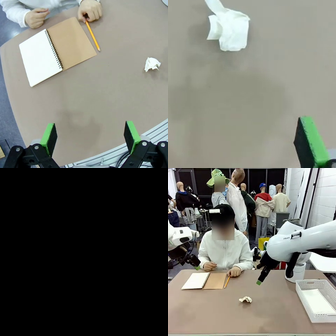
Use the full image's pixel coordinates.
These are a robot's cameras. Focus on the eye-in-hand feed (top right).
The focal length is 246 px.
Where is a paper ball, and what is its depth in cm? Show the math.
Pixel: (227, 28)
Edges: (209, 23), (249, 23)
Span in the image = 249 - 209 = 40 px
True span ≈ 5.1 cm
Depth = focal length × true span / span in the image = 246 × 5.1 / 40 = 31.4 cm
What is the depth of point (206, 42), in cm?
32.6
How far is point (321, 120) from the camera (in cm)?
32.8
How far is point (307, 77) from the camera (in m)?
0.328
